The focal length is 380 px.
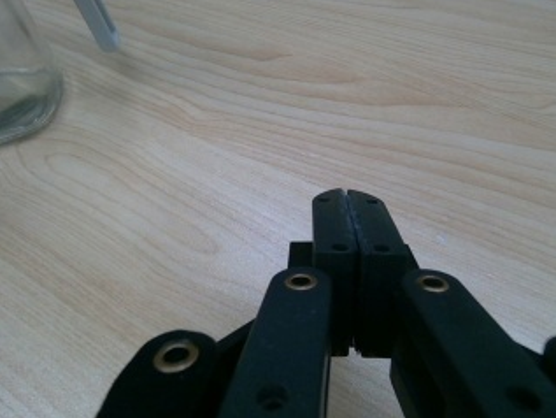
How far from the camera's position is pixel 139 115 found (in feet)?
0.699

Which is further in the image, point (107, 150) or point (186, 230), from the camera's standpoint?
point (107, 150)

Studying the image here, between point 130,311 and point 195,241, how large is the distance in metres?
0.035

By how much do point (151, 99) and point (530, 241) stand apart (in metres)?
0.203

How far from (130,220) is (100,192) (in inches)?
0.95

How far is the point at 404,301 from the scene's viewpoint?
68 millimetres

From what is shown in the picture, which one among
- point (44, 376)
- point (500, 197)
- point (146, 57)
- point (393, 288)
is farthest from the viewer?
point (146, 57)

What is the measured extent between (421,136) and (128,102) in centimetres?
16.0

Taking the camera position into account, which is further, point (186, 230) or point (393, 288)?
point (186, 230)

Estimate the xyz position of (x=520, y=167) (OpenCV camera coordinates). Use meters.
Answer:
(0.113, -0.019, 0.167)

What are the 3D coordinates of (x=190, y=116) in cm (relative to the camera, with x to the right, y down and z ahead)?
(-4.6, -4.9, 20.8)

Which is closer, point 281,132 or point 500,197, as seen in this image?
point 500,197

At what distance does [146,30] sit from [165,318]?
212 mm

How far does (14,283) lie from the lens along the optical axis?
15.6 cm

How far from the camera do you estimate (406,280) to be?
7.1cm

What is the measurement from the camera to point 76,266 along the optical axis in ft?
0.520

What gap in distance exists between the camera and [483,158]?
0.173 m

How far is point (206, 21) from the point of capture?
0.271m

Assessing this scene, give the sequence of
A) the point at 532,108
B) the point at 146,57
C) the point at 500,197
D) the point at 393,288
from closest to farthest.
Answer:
the point at 393,288, the point at 500,197, the point at 532,108, the point at 146,57

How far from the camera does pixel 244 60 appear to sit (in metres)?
0.238

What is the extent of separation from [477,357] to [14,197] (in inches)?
7.85

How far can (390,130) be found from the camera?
7.45 inches

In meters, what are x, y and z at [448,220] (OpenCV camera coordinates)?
(0.072, 0.005, 0.155)
